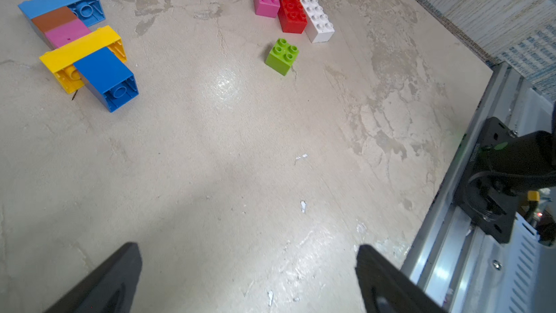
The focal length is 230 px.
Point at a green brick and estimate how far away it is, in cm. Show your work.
Position in the image: (284, 53)
Edge pixels: (274, 69), (289, 45)
Span in the image = √((289 − 274)² + (69 − 45)²) = 28 px
Actual span ≈ 3.5 cm
Distance = focal length × actual span ÷ span in the image = 230 × 3.5 ÷ 28 = 28.8 cm
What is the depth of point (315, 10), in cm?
33.7
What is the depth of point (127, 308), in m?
0.09
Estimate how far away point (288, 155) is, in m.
0.24
